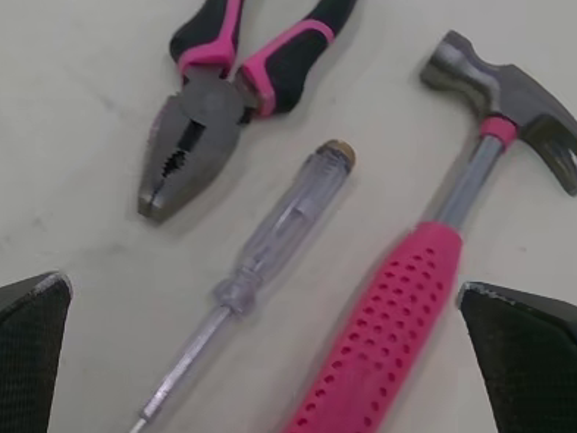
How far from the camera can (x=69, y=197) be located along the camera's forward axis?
175 millimetres

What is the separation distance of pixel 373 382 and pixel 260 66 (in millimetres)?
109

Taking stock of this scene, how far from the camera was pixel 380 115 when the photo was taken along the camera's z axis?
0.732 ft

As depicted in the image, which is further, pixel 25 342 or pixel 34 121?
pixel 34 121

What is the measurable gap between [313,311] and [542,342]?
0.10 meters

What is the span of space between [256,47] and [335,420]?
0.458 feet

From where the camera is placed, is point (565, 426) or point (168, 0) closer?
point (565, 426)

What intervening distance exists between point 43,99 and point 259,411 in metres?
0.12

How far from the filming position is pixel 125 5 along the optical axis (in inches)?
8.60

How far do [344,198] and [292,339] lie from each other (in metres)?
0.05

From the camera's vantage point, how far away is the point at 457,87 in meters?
0.23

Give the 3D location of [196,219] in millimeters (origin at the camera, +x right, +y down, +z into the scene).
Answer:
(-30, 1, 182)

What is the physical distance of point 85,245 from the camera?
169 millimetres

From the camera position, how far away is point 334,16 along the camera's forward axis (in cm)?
22.4

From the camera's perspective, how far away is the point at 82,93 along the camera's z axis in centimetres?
19.4

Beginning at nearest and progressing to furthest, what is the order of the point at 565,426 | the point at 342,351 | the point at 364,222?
the point at 565,426 < the point at 342,351 < the point at 364,222

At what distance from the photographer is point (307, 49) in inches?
8.29

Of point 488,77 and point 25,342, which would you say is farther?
point 488,77

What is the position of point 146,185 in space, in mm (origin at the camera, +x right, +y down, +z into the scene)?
(-44, -9, 172)

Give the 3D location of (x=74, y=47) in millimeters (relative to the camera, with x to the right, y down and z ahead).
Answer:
(-78, -61, 203)

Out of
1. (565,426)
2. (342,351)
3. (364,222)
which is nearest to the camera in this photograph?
(565,426)

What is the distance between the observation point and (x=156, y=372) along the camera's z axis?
0.16 m

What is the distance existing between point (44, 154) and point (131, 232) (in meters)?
0.04
